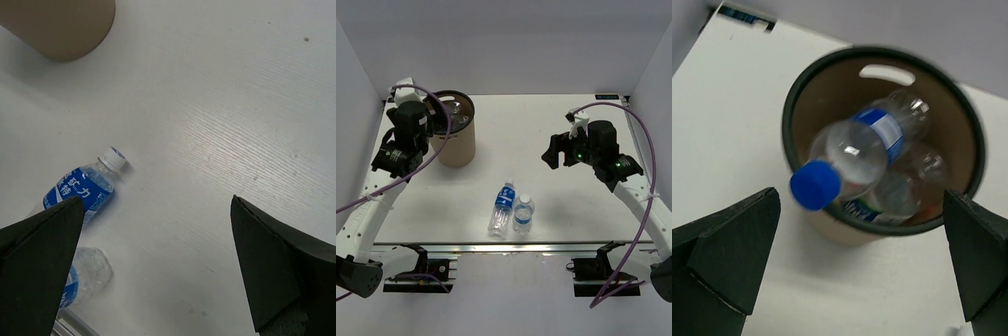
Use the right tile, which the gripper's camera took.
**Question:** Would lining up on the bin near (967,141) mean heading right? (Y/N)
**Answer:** Y

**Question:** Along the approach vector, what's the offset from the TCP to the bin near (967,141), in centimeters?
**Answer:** 12.9 centimeters in the pointing direction.

